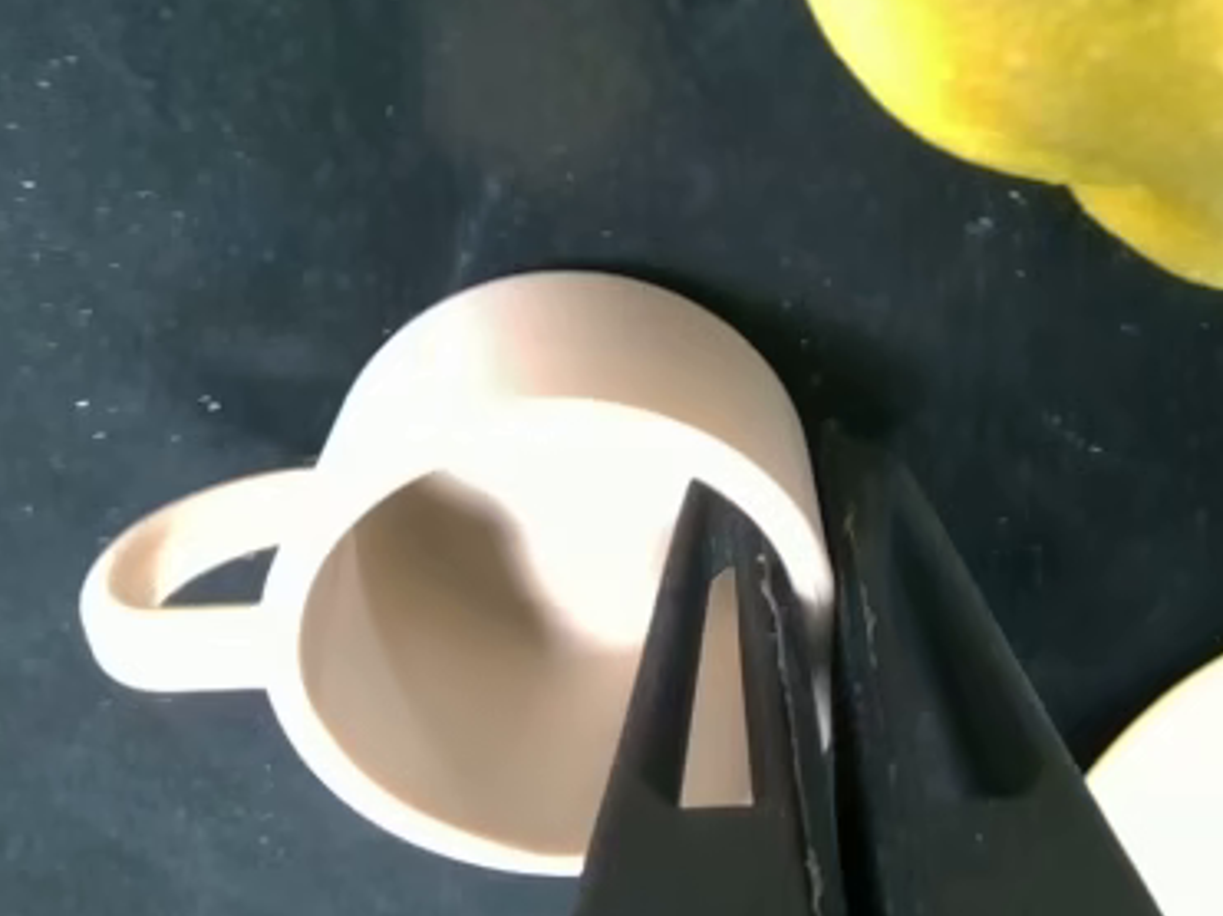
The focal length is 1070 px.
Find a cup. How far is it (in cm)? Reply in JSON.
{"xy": [568, 397], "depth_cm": 9.7}
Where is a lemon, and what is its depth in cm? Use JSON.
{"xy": [1191, 67], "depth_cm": 5.7}
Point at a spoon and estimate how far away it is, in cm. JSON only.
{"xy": [1221, 779], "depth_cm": 15.3}
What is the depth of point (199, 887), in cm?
17.2
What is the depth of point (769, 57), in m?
0.105
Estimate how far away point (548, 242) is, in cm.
11.5
